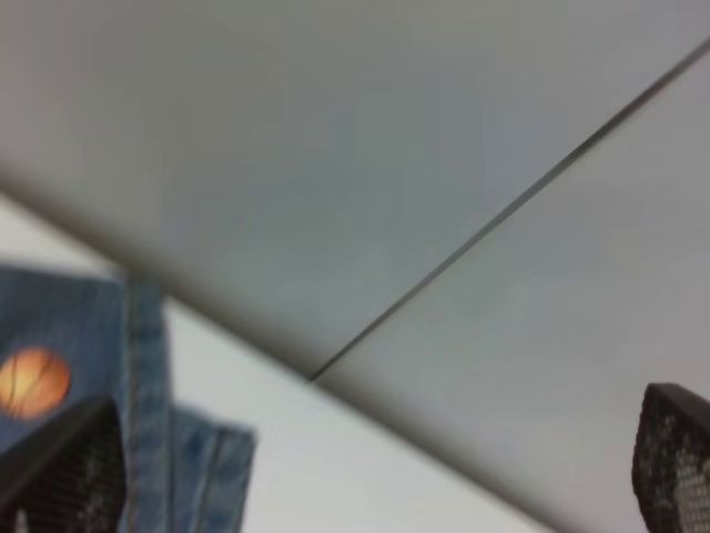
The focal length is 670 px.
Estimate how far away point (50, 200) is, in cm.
34.0
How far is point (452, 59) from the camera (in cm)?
20.5
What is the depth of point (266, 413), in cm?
34.8
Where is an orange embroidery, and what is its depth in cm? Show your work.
Pixel: (32, 380)
Edge pixels: (35, 349), (35, 418)
Apparent size = 418 − 349 = 69 px
Real size ≈ 3.1 cm
Distance from the camera = focal length × real size ÷ apparent size = 670 × 3.1 ÷ 69 = 30.1 cm
